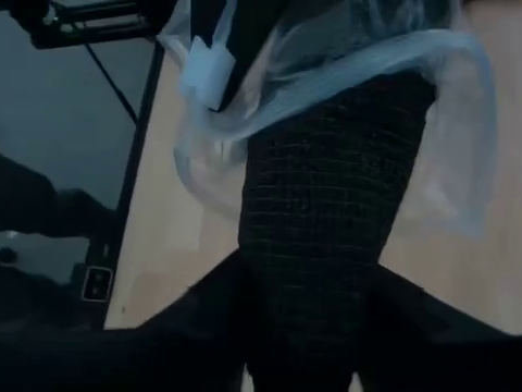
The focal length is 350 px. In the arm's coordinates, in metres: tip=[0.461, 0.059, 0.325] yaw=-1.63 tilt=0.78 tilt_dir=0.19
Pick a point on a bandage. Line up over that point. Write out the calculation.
Bandage: at (328, 186)
Spot straight below the gripper: (294, 257)
Gap right in the image ≈ 0.014 m
Gap up in the image ≈ 0.009 m
Image right, in the arm's axes = (cos(yaw), sin(yaw)) = (cos(-1.63), sin(-1.63)) = (-0.059, -0.998)
Image up, in the arm's axes = (-sin(yaw), cos(yaw)) = (0.998, -0.059)
Move = gap right * image right + gap up * image up = 0.014 * (-0.059, -0.998) + 0.009 * (0.998, -0.059) = (0.008, -0.015) m
Target = tip + move = (0.461, 0.059) + (0.008, -0.015) = (0.469, 0.044) m
Distance to move = sqrt(0.008^2 + (-0.015)^2) = 0.017 m
Lined up to begin with (within 0.02 m)? 0.017 < 0.02, so yes
